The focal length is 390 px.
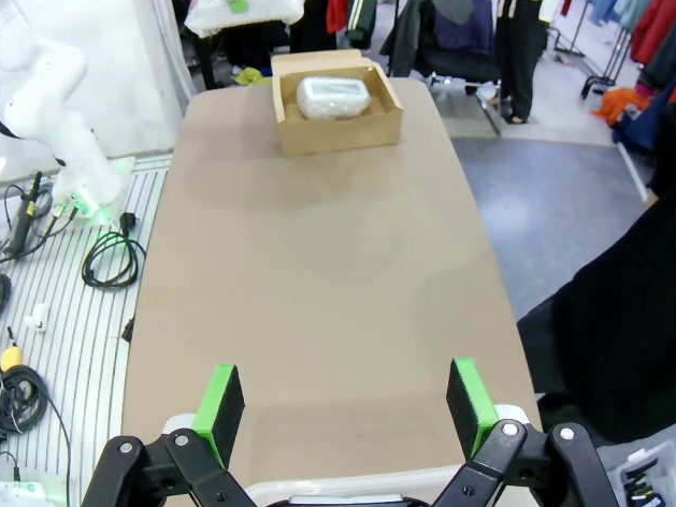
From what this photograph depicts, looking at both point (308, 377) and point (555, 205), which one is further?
point (555, 205)

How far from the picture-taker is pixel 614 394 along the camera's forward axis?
50.0cm

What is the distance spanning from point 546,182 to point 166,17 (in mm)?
2304

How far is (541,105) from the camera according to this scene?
8.259 ft

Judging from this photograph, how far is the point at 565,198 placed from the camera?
1990 mm

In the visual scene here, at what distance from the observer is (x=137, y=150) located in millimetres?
2006

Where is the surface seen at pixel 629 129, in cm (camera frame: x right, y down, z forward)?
(213.1, -92.2, 220.9)

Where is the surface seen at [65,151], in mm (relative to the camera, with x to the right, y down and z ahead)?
(-603, -227, 700)

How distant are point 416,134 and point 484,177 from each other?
139.7cm

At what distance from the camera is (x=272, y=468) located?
0.446 m

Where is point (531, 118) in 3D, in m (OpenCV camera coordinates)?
(1.341, -0.942, 2.391)

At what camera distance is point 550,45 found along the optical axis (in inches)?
126.87

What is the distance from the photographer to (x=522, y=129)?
7.564 ft

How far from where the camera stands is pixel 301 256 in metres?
0.631

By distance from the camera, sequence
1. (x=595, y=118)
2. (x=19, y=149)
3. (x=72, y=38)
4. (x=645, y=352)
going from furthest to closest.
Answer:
(x=595, y=118), (x=19, y=149), (x=72, y=38), (x=645, y=352)

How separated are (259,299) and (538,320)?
56.7cm

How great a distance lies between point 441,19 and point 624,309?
2.110 metres

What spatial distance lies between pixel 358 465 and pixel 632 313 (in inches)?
17.58

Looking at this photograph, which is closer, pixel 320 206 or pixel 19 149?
pixel 320 206

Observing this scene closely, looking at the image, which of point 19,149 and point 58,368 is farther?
point 19,149

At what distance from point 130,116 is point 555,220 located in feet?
7.690

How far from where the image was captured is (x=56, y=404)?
596 mm

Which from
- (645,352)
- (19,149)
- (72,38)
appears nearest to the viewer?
(645,352)
